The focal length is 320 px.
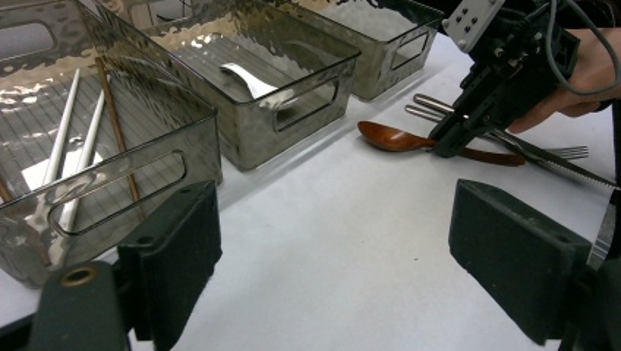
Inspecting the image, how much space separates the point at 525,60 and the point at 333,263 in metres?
0.22

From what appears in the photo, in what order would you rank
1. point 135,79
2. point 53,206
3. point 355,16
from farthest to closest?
point 355,16 > point 135,79 > point 53,206

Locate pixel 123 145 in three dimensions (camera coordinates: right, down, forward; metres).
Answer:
(-0.173, -0.028, 0.294)

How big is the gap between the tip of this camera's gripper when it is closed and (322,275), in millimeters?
137

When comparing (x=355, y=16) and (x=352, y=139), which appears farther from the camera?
(x=355, y=16)

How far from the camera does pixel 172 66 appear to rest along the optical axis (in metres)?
0.28

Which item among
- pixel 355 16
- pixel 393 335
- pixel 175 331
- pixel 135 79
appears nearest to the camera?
pixel 175 331

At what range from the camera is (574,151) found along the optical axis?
366mm

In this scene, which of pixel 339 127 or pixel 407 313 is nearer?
pixel 407 313

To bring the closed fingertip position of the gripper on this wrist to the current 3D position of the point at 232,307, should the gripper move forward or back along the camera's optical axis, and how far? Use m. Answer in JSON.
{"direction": "forward", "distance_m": 0.097}

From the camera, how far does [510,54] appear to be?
0.25 meters

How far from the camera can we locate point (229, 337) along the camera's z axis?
19.8 cm

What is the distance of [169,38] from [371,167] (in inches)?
12.75

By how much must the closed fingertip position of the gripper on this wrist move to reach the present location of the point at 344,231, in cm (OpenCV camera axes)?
(1.9, 3.8, 14.7)

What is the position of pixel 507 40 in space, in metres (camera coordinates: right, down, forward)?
(0.152, -0.105, 0.243)

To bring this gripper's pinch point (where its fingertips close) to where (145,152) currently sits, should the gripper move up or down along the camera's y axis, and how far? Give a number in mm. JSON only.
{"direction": "up", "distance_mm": 22}

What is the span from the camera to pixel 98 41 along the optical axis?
0.36 metres

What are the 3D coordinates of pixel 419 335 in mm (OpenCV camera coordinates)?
(73, 107, 211)

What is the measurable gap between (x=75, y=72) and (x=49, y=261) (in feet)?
0.87

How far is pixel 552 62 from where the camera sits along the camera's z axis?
0.23m

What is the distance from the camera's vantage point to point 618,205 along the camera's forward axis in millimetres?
318

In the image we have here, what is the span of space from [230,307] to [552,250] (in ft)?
0.64

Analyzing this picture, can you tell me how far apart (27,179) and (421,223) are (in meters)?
0.33

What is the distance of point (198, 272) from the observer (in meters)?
0.08

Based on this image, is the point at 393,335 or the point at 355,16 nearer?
the point at 393,335

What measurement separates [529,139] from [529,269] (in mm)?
379

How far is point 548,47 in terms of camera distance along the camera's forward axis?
0.756ft
